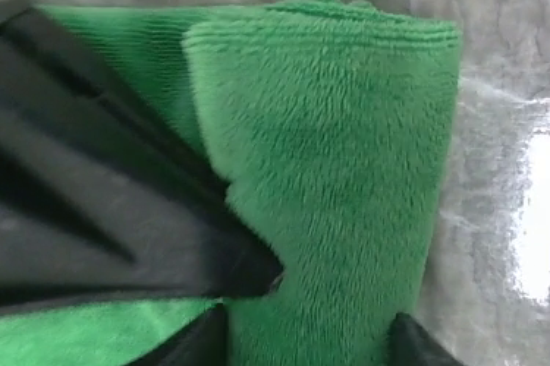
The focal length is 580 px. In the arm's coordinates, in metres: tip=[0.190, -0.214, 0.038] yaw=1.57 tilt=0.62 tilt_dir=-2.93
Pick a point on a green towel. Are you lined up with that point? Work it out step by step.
Green towel: at (319, 161)
Going straight down, the gripper lands at: (309, 320)
Error right in the image ≈ 0.005 m
Error up in the image ≈ 0.042 m
Image right, in the arm's axes = (cos(yaw), sin(yaw)) = (cos(1.57), sin(1.57)) = (0.001, 1.000)
Image up, in the arm's axes = (-sin(yaw), cos(yaw)) = (-1.000, 0.001)
Move = error right × image right + error up × image up = 0.005 × (0.001, 1.000) + 0.042 × (-1.000, 0.001) = (-0.042, 0.005) m
New position = tip + move = (0.190, -0.214) + (-0.042, 0.005) = (0.148, -0.209) m
Distance to move = √((-0.042)² + 0.005²) = 0.042 m
Lined up (within 0.02 m)? 0.042 ≥ 0.02, so no
